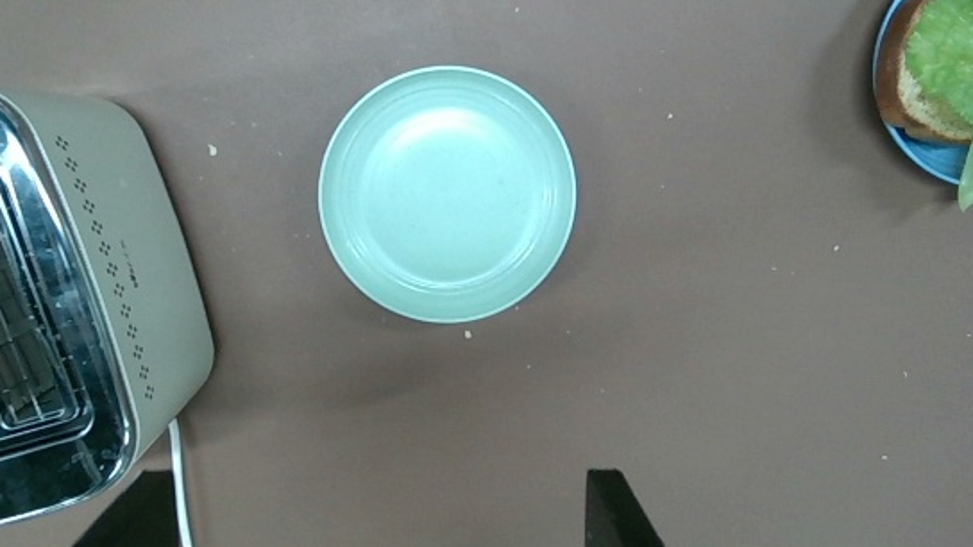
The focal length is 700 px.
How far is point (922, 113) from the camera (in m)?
0.51
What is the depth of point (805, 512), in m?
0.60
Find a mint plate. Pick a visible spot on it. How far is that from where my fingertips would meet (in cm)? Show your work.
Where the fingertips would meet: pixel (384, 484), depth: about 16.4 cm
Mint plate: pixel (448, 193), depth: about 55.3 cm
Forward = object depth - fingertip depth = 55.3 - 16.4 = 38.9 cm
Right of the fingertips: about 2.6 cm
Down from the fingertips: about -8.5 cm
Total distance = sqrt(forward^2 + right^2 + down^2) = sqrt(38.9^2 + 2.6^2 + (-8.5)^2) = 39.9 cm
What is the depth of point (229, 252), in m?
0.56
